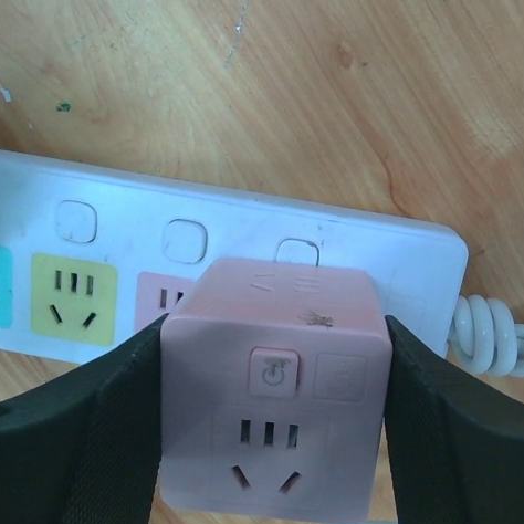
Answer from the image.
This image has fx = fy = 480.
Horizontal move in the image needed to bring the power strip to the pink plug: right.
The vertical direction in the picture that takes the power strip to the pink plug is down.
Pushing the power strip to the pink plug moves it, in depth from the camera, closer
